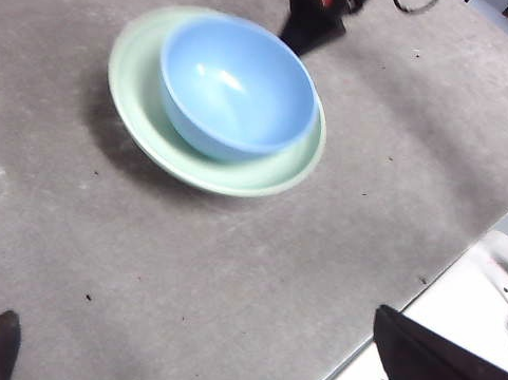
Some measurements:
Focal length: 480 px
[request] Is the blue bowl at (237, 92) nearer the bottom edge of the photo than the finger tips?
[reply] nope
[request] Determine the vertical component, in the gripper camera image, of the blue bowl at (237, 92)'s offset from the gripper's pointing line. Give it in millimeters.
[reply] up 9mm
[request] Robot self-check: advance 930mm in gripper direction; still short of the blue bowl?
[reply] nope
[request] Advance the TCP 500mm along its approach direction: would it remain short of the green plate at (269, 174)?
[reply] nope
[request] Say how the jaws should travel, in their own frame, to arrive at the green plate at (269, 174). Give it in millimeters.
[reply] right 64mm; down 55mm; forward 315mm
